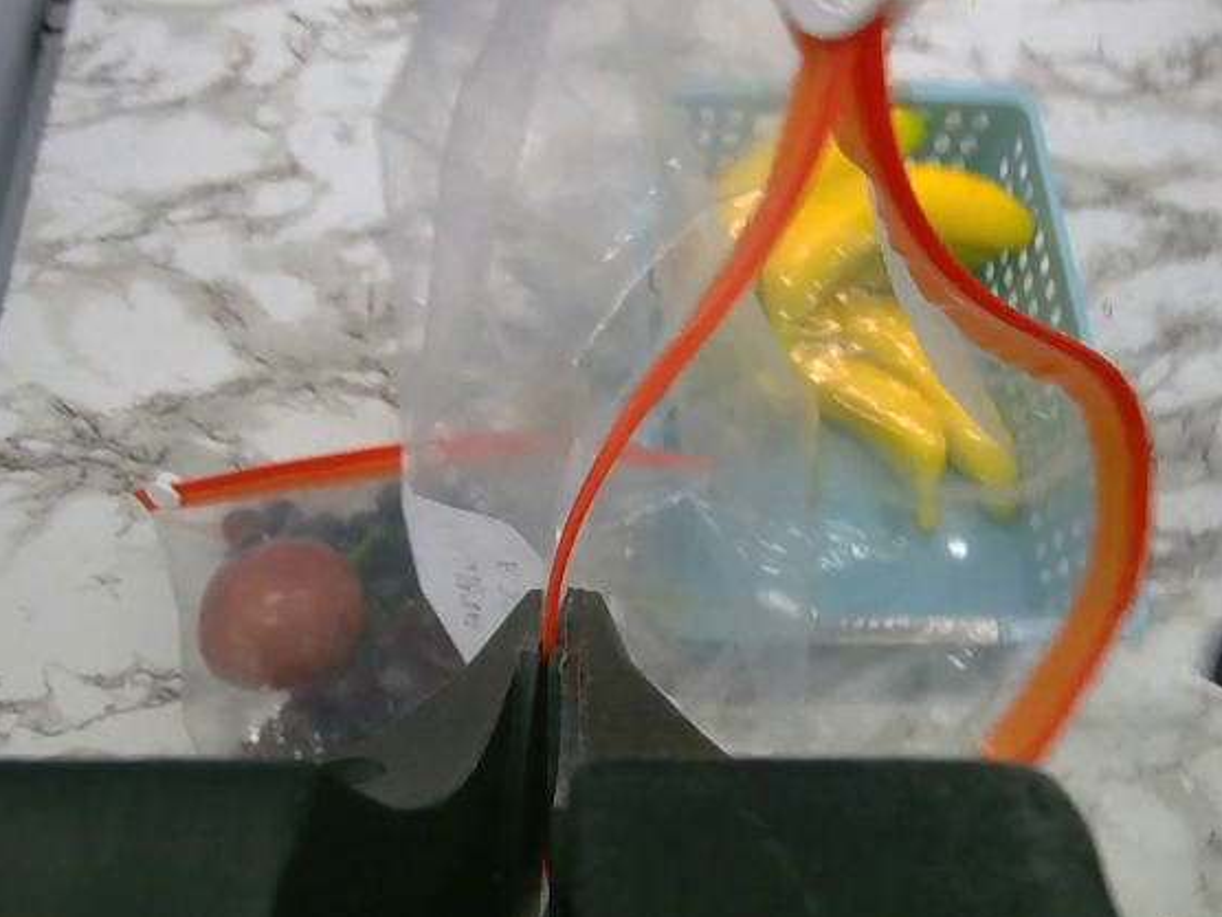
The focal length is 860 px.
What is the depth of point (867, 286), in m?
0.444
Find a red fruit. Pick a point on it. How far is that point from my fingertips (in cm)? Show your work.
Where the fingertips would meet: pixel (559, 609), depth: about 14.9 cm
Red fruit: pixel (282, 605), depth: about 33.3 cm
Forward = object depth - fingertip depth = 33.3 - 14.9 = 18.4 cm
Right of the fingertips: about -11.6 cm
Down from the fingertips: about 2.2 cm
Straight-line distance = sqrt(forward^2 + right^2 + down^2) = sqrt(18.4^2 + (-11.6)^2 + 2.2^2) = 21.9 cm
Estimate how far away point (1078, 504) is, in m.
0.399
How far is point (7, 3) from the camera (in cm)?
55.5
